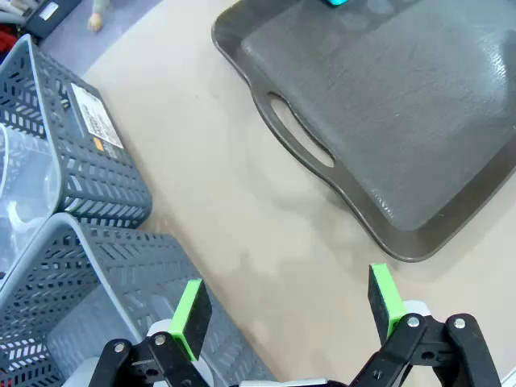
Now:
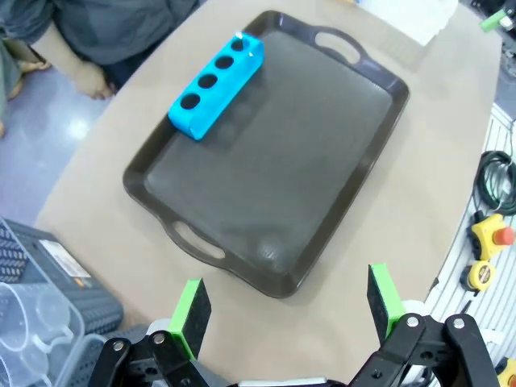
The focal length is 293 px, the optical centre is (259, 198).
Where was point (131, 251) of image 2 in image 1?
[192, 126]
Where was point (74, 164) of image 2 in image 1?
[155, 12]
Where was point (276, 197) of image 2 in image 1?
[431, 108]
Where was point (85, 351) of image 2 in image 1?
[51, 239]
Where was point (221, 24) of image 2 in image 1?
out of view
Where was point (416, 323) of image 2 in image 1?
on the gripper
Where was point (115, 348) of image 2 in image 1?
on the gripper
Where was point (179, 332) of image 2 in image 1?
on the gripper
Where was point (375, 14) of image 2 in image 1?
out of view
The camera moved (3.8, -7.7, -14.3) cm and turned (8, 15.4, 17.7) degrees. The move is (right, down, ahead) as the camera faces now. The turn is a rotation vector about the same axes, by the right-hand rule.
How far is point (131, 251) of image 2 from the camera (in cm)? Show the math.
Match in image 1: (192, 126)
Lens distortion: too large to triangulate
Estimated depth: about 39.5 cm
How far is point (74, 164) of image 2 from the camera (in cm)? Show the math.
Match in image 1: (155, 12)
Lens distortion: too large to triangulate
Estimated depth: about 42.3 cm
